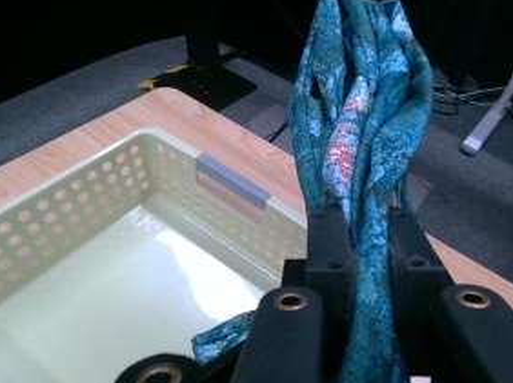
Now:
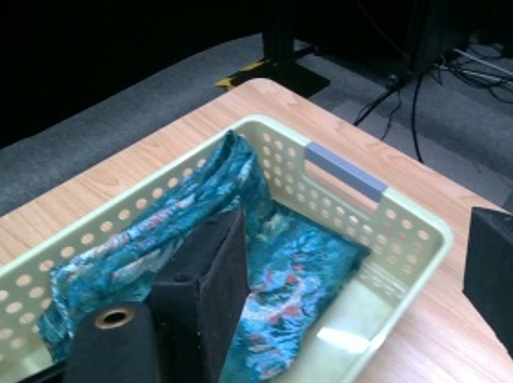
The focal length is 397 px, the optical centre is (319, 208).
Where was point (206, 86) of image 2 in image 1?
[127, 88]
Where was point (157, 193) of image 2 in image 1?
[42, 205]
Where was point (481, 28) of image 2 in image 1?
hidden
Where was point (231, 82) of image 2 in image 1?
[155, 84]
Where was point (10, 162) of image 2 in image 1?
out of view
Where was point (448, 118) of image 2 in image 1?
hidden
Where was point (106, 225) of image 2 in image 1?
out of view
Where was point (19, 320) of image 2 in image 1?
out of view
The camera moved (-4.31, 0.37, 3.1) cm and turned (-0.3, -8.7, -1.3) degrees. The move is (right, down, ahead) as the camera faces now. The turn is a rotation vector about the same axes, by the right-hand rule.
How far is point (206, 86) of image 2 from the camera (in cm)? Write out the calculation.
Match in image 1: (127, 88)
Lens distortion: small
Corrected for the turn = (127, 88) rotated by (0.3, 8.7, 1.3) degrees = (199, 89)
Disparity in x = 199 - 206 = -7 px, too small to triangulate
Depth ≈ 159.8 cm
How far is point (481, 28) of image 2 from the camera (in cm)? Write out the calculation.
Match in image 1: hidden, so can't triangulate
Depth ≈ 191.9 cm
